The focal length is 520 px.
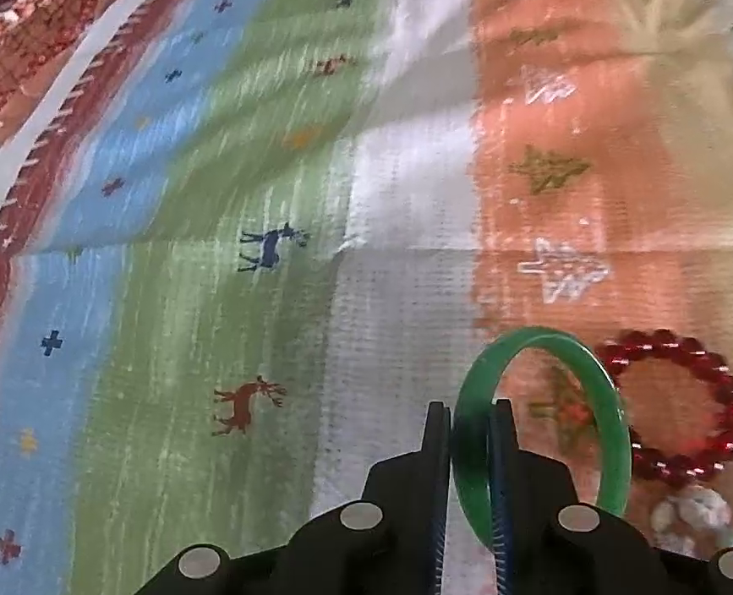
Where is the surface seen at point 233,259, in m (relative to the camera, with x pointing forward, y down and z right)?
(0.258, -0.019, -0.068)

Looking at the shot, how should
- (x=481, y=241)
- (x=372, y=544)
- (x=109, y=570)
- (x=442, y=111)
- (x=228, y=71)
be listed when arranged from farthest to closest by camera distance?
(x=228, y=71) > (x=442, y=111) > (x=481, y=241) > (x=109, y=570) > (x=372, y=544)

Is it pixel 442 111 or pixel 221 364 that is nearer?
pixel 221 364

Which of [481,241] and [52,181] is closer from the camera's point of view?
[481,241]

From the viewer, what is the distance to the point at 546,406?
0.643 feet

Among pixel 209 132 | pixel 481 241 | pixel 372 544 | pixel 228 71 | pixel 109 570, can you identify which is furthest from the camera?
pixel 228 71

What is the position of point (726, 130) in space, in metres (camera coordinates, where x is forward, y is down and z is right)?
(0.254, -0.106, 0.219)

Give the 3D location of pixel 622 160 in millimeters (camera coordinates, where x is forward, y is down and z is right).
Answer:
(254, -77, 139)

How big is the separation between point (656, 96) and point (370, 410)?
0.263 m

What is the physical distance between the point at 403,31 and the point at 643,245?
0.236 meters

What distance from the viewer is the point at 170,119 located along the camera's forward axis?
13.18 inches

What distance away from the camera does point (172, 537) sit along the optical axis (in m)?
0.190

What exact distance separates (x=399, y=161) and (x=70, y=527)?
0.251 metres

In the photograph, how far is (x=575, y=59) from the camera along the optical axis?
30.5cm

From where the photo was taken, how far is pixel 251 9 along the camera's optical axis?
40.5 cm

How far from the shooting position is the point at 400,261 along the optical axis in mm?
242

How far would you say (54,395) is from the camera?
0.778ft

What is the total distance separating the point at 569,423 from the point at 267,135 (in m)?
0.234

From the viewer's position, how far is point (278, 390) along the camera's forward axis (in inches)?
8.57

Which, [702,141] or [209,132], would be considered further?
[209,132]

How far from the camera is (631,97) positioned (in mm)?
280

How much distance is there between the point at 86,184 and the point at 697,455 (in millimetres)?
385

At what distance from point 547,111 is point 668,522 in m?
0.233
